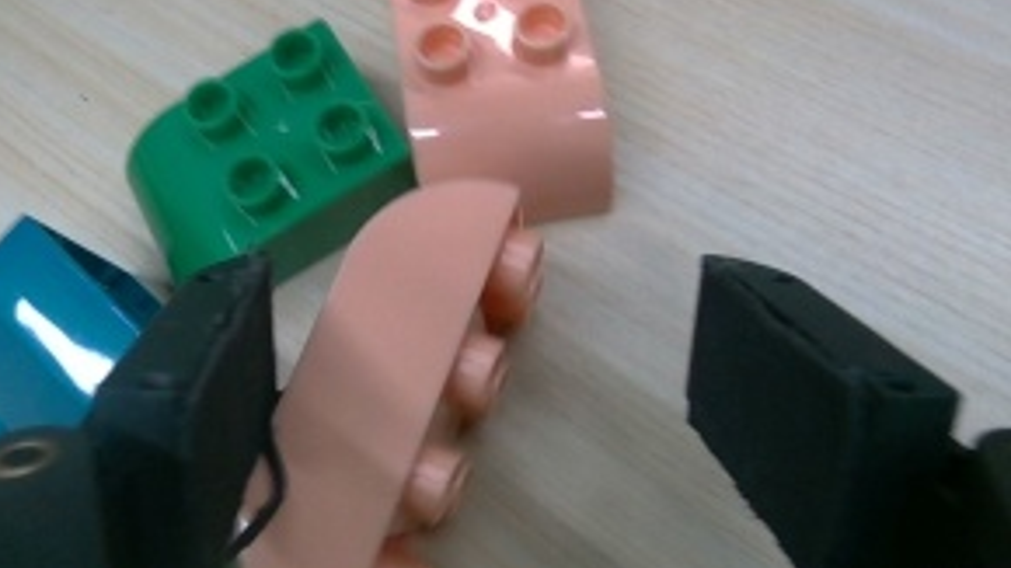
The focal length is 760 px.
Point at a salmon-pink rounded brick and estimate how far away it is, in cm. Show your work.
Location: (503, 81)
Opposite edges: (404, 98), (596, 60)
Span in pixels = √((596 - 404)² + (98 - 60)²) = 196 px
Real span ≈ 3.1 cm
Distance from the camera = focal length × real span / span in pixels = 760 × 3.1 / 196 = 12.0 cm
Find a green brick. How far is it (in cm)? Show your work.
Location: (273, 162)
Opposite edges: (211, 79), (317, 255)
Span in pixels = √((317 - 211)² + (255 - 79)²) = 205 px
Real span ≈ 3.4 cm
Distance from the camera = focal length × real span / span in pixels = 760 × 3.4 / 205 = 12.6 cm
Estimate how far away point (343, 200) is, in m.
0.121
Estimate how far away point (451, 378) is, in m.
0.100
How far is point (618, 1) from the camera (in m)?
0.145
